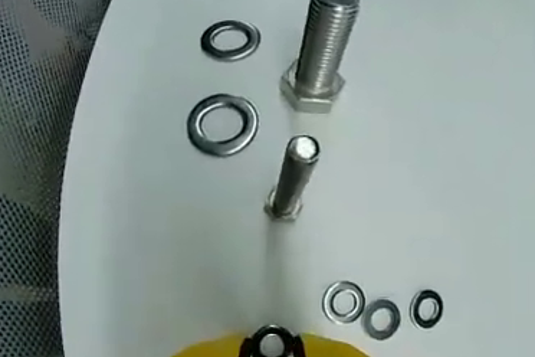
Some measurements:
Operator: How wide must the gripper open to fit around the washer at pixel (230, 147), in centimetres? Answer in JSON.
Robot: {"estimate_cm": 3.6}
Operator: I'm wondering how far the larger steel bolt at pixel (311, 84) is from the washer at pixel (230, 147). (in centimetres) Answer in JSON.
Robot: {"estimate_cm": 5.0}
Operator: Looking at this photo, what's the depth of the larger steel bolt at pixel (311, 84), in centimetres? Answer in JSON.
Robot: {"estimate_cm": 13.8}
